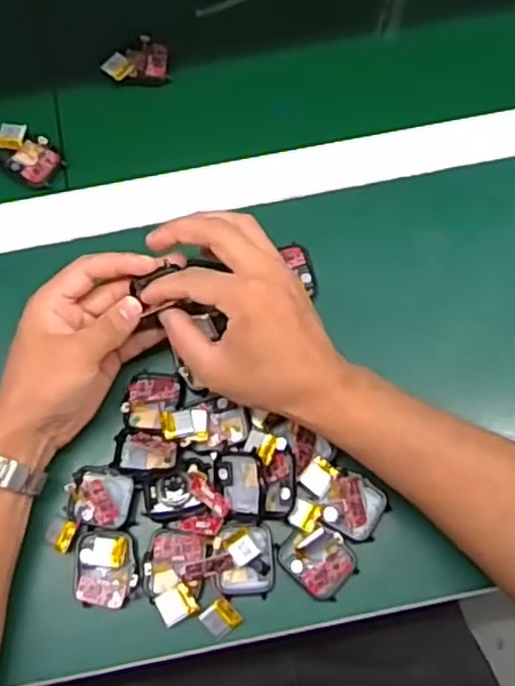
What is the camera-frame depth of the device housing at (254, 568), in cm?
43.8
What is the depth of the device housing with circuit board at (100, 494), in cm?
45.3
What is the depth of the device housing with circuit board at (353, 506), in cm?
44.7
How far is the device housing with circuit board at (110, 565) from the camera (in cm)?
43.9
